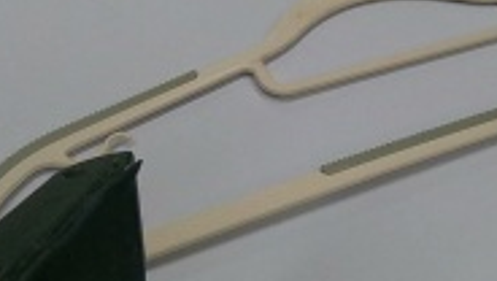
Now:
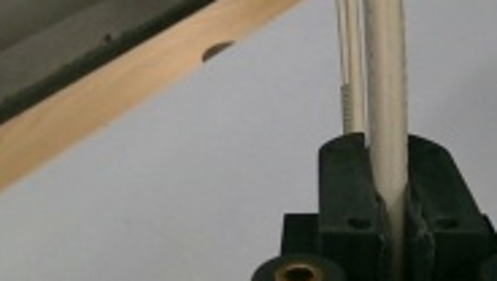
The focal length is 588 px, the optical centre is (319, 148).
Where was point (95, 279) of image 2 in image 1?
out of view
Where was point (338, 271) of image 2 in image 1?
on the gripper
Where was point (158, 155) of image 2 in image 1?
out of view
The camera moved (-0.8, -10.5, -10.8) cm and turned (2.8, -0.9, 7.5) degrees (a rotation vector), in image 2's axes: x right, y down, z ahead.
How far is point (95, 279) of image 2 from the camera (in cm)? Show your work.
Match in image 1: out of view, so can't triangulate
Depth ≈ 38.7 cm
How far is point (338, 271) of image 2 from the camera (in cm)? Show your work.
Match in image 1: it moves with the camera, so can't triangulate
Depth ≈ 7.2 cm
